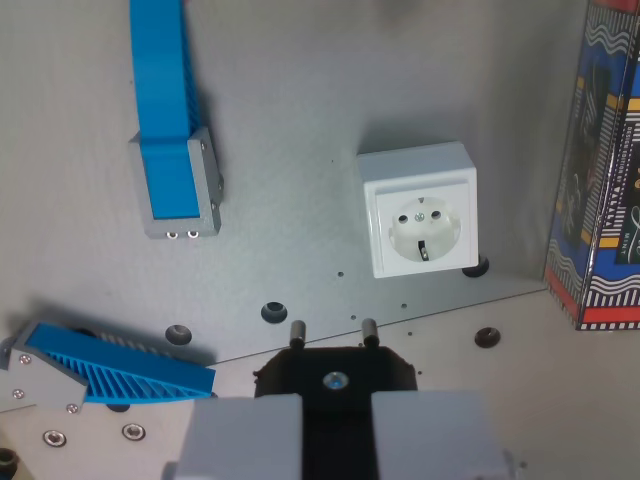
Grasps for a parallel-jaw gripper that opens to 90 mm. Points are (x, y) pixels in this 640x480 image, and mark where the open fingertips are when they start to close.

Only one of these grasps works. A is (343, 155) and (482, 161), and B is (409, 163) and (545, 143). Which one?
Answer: A

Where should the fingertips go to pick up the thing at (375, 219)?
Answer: [[346, 216], [485, 197]]

